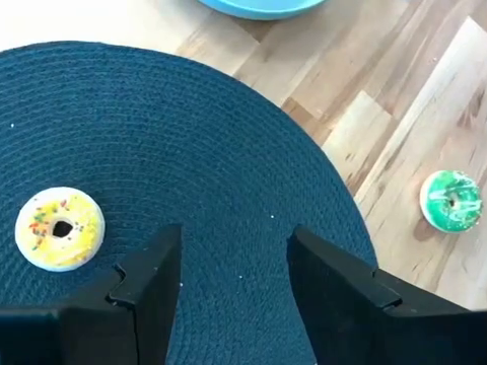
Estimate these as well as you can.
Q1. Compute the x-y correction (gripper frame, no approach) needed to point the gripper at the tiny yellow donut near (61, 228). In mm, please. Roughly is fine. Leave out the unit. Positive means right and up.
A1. [-102, -39]

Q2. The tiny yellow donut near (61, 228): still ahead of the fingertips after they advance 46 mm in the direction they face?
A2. yes

